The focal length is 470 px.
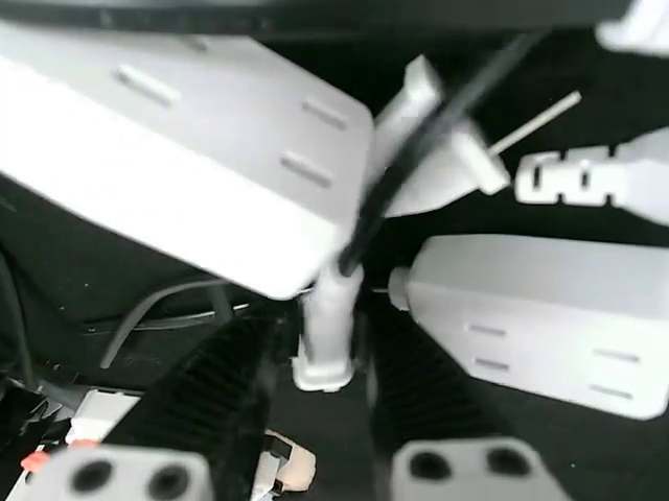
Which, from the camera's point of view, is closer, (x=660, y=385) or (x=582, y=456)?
(x=660, y=385)

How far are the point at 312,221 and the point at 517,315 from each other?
0.172 ft

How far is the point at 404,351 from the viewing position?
0.102m

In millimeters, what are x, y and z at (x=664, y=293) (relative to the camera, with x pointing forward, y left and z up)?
(83, -58, -9)

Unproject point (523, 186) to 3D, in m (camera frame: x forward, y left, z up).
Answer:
(0.086, -0.035, 0.010)

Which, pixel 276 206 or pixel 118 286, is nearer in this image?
pixel 276 206

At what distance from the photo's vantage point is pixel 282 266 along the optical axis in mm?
69

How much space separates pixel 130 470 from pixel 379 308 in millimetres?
65

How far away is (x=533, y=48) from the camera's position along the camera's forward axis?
2.97 inches

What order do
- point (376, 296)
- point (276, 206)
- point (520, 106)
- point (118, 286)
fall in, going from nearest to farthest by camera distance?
point (276, 206)
point (520, 106)
point (376, 296)
point (118, 286)

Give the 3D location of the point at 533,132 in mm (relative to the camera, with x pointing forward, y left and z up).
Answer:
(86, -37, 20)

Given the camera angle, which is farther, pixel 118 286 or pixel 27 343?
pixel 27 343

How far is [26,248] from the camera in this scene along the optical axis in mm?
145

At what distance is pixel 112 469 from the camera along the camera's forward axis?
7.1cm

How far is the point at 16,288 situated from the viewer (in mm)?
160

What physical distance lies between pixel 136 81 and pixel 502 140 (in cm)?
6.1

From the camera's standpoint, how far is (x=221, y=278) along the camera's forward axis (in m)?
0.132

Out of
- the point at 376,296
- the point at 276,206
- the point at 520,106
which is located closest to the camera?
the point at 276,206

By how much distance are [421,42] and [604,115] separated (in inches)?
1.33

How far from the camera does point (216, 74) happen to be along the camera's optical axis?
2.63 inches

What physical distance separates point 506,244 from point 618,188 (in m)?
0.026

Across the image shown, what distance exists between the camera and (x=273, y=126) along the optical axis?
67 millimetres

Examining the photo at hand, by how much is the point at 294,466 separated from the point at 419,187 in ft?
0.633
